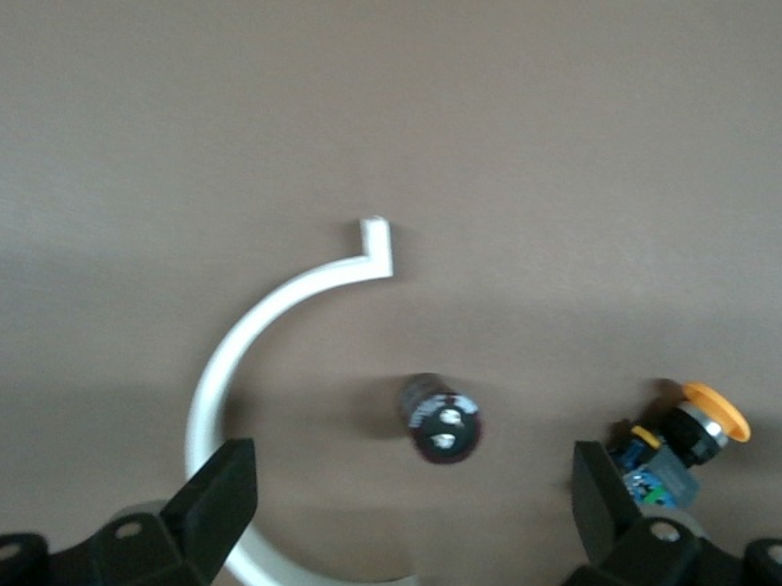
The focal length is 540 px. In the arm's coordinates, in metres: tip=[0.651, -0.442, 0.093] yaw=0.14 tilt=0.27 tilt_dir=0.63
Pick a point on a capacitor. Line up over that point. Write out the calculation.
Capacitor: at (443, 419)
Going straight down, the gripper lands at: (380, 406)
Error right in the picture: about 0.021 m
Error up in the picture: about 0.003 m
Picture right, in the arm's axes = (cos(yaw), sin(yaw)) = (cos(0.14), sin(0.14)) = (0.990, 0.140)
Picture up, in the arm's axes = (-sin(yaw), cos(yaw)) = (-0.140, 0.990)
Move = error right * picture right + error up * picture up = 0.021 * (0.990, 0.140) + 0.003 * (-0.140, 0.990) = (0.020, 0.006) m
Target = tip + move = (0.651, -0.442) + (0.020, 0.006) = (0.671, -0.436) m
Distance to move = sqrt(0.020^2 + 0.006^2) = 0.021 m
Lined up before the move (within 0.02 m)? 0.021 >= 0.02, so no
